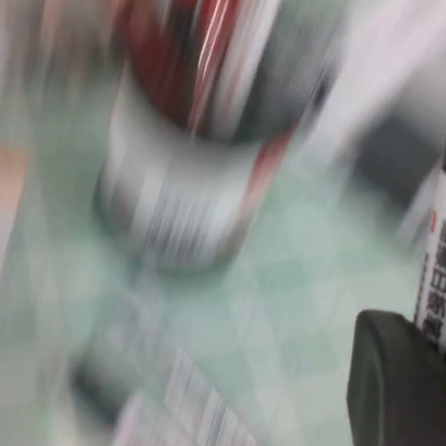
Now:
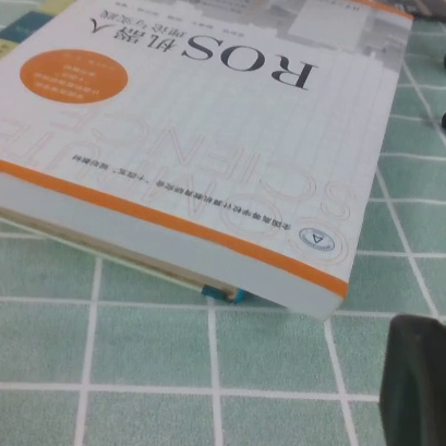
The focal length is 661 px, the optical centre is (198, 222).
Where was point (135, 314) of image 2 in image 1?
out of view
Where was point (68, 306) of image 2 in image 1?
out of view
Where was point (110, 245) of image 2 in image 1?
out of view
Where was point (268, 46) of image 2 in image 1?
out of view
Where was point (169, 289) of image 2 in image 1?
out of view
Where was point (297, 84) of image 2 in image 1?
out of view
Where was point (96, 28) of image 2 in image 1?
out of view
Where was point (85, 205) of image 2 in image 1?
out of view
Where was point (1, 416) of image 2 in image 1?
out of view
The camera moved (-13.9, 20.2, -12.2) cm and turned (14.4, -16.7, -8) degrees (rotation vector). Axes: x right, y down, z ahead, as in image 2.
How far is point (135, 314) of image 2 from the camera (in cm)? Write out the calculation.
Same point in image 1: out of view, so can't triangulate
Estimated depth ≈ 26.3 cm
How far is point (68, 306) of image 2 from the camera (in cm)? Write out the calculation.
Same point in image 1: out of view, so can't triangulate
Estimated depth ≈ 26.3 cm
